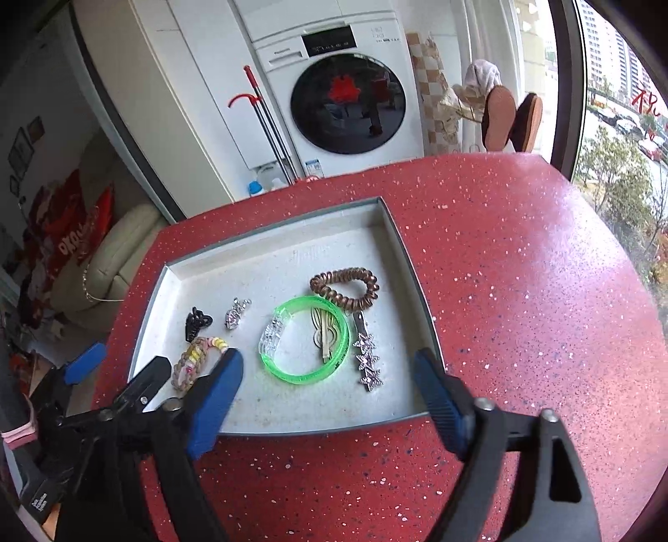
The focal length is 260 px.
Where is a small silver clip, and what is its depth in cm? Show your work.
Position in the image: (237, 312)
Edge pixels: (226, 328), (243, 299)
Size in pixels = sqrt((243 - 226)^2 + (328 - 299)^2) = 34 px
True size: about 3.3 cm
Distance = focal length * true size / size in pixels = 260 * 3.3 / 34 = 25.2 cm
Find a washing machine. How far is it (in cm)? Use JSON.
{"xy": [346, 100], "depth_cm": 88.0}
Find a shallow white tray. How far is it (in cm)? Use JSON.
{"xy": [258, 270], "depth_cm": 28.6}
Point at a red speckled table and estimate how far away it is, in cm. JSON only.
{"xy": [522, 292], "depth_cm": 18.3}
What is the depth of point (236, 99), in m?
0.708
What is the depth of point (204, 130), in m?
0.792
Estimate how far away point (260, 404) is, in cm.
18.9
